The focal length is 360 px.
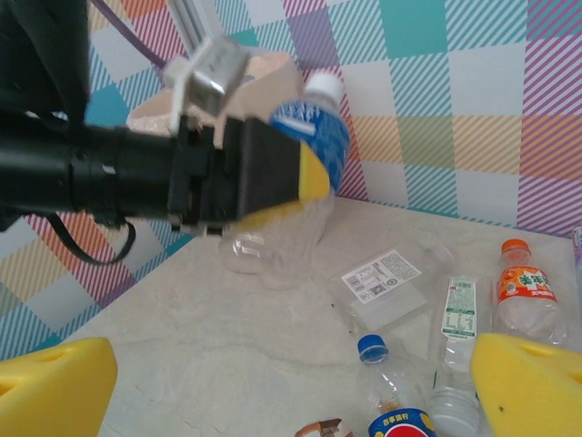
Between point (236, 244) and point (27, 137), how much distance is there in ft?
1.589

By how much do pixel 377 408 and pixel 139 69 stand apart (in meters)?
0.707

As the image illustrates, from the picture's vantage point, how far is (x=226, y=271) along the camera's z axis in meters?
0.651

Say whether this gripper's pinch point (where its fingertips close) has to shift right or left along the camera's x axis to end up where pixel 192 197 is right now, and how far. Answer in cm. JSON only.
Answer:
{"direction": "left", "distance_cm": 5.4}

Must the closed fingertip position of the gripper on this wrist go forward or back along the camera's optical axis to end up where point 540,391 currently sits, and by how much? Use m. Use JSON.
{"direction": "back", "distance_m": 0.024}

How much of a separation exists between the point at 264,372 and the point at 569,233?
45.7cm

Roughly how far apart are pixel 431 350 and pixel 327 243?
286 millimetres

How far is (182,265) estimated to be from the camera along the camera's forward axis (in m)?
0.713

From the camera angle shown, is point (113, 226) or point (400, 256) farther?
point (400, 256)

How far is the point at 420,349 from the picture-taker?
1.357ft

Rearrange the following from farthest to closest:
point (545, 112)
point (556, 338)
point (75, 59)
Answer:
point (545, 112), point (556, 338), point (75, 59)

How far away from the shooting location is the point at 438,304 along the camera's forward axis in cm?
39.0

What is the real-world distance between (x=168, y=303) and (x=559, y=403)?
0.629 m

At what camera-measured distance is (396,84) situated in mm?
536

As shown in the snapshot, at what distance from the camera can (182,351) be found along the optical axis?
52.4 cm

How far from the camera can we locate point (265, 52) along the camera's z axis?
0.620 meters

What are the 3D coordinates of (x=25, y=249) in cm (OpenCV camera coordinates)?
(-46.0, 5.3, 62.4)

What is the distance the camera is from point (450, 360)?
13.59 inches

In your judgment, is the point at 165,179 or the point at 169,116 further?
the point at 169,116

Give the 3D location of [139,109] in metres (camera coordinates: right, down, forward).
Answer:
(-0.234, -0.175, 0.566)

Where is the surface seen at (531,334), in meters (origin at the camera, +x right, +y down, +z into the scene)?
(0.236, 0.110, 0.341)

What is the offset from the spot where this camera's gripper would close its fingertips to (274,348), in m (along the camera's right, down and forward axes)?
(-0.018, 0.137, 0.387)

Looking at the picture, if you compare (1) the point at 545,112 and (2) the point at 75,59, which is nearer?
(2) the point at 75,59

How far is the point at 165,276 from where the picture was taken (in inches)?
27.43

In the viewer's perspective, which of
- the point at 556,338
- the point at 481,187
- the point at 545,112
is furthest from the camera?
the point at 481,187

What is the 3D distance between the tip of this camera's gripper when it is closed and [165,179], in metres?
0.146

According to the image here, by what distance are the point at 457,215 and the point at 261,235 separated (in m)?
0.330
